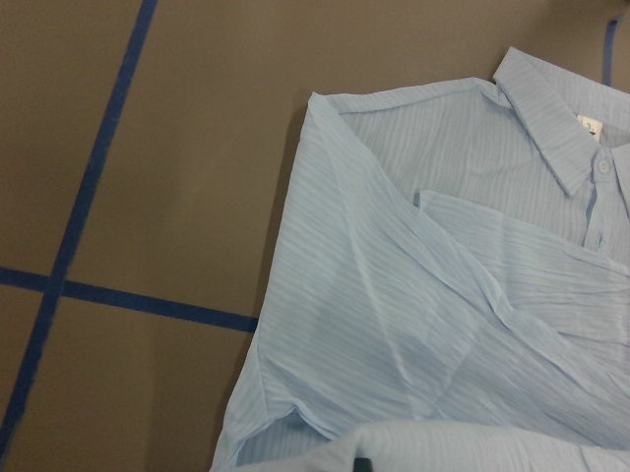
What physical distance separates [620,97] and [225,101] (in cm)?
35.7

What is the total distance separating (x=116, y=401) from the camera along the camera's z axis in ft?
0.907

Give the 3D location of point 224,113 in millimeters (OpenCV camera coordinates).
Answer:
(-65, -90, 328)

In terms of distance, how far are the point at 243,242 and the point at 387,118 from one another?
0.150m

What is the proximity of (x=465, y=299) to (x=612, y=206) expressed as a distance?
169mm

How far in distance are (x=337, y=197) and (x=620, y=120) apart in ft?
0.928

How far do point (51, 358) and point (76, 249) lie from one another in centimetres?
6.7

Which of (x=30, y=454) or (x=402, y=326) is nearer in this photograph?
(x=30, y=454)

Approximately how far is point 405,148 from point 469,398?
0.191 metres

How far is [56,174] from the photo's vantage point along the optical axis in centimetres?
29.3

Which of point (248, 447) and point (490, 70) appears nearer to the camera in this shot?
point (248, 447)

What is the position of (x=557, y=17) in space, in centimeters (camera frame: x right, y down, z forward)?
(22.4, -20.5, 42.2)

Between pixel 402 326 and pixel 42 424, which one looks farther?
pixel 402 326

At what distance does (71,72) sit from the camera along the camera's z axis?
1.010 feet

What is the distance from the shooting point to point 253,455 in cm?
28.6

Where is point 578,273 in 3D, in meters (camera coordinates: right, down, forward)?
(0.213, 0.028, 0.370)

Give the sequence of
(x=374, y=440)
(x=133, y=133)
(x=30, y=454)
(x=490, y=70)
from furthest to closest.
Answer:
(x=490, y=70)
(x=133, y=133)
(x=30, y=454)
(x=374, y=440)

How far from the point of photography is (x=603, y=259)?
1.242 feet

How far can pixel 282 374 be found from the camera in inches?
11.70

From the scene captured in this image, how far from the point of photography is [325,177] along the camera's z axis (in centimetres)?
33.5

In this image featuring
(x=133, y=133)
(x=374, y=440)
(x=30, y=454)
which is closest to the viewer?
(x=374, y=440)

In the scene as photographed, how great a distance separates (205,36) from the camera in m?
0.337

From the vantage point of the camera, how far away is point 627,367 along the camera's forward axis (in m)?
0.361
